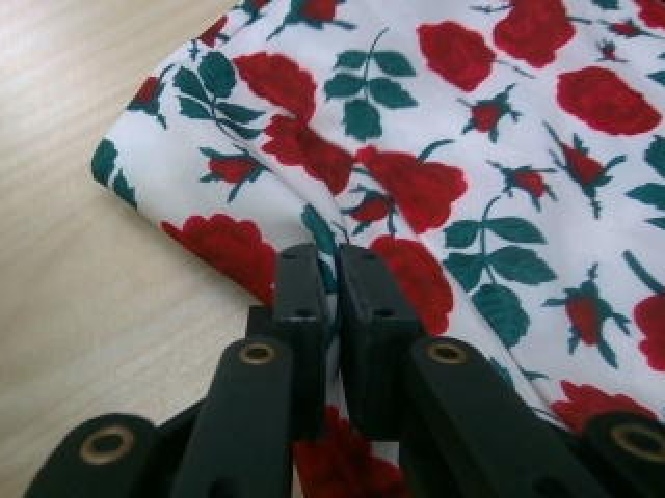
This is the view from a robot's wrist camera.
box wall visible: NO.
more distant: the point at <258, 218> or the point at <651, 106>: The point at <651, 106>.
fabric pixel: <526, 156>
